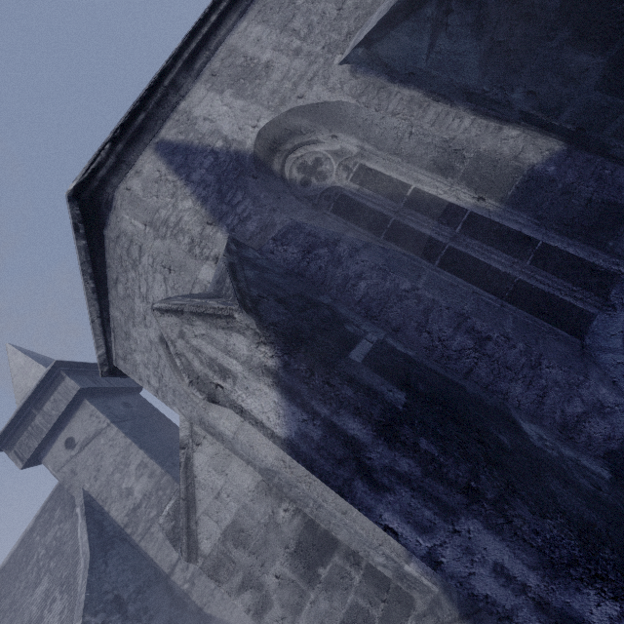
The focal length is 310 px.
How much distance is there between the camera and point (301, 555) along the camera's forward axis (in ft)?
11.8

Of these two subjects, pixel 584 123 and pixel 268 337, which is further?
pixel 584 123

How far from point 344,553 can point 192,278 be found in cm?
357

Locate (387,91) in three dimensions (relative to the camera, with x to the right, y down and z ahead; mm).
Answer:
(745, -2176, 3074)

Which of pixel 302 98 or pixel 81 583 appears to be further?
pixel 81 583

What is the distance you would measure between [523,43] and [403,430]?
2.88m

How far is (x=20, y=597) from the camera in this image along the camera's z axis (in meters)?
11.7

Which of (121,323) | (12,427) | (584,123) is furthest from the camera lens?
(12,427)

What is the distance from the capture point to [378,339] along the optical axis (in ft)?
7.54

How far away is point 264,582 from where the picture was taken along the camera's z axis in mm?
3461

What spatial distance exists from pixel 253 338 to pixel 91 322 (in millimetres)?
3752

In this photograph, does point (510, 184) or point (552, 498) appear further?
point (510, 184)

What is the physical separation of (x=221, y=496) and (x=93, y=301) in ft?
9.79

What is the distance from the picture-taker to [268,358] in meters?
1.61

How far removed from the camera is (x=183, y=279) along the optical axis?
3219 mm

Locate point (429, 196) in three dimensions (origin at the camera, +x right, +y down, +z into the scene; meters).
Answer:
(1.14, -1.12, 3.03)

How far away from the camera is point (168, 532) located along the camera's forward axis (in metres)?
3.73

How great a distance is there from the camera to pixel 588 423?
7.22ft

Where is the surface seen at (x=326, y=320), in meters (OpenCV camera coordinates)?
(0.10, 0.06, 2.18)

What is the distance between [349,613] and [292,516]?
3.59 feet

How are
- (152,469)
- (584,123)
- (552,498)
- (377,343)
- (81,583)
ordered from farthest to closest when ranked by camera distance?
(152,469), (81,583), (584,123), (377,343), (552,498)

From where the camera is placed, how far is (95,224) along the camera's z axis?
3523 millimetres

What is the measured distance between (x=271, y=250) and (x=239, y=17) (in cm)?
297
